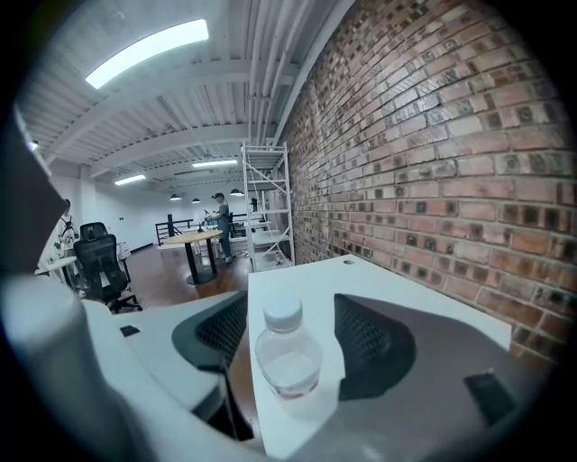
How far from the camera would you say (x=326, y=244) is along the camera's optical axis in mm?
1079

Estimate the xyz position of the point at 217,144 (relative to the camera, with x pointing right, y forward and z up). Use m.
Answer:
(-1.891, 2.997, 2.200)

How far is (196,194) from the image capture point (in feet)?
15.826

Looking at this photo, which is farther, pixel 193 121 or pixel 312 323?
pixel 193 121

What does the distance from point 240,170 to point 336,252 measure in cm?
515.4

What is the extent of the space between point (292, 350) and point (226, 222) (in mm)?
3152

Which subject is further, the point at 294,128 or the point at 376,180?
the point at 294,128

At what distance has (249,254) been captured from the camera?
10.866 ft

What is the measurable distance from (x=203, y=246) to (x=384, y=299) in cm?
497.6

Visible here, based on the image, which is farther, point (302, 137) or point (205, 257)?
point (205, 257)

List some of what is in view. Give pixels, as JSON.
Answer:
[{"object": "bottle", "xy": [287, 358]}]

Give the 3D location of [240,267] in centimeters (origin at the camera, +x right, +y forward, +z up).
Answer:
(-102.6, 267.1, -81.2)

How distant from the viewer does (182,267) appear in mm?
2647

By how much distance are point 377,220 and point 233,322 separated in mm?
684

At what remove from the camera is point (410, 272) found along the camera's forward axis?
41.7 cm

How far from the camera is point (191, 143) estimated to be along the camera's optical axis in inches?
88.87

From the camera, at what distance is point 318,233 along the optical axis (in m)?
1.205

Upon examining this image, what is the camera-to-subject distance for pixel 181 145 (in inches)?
87.00
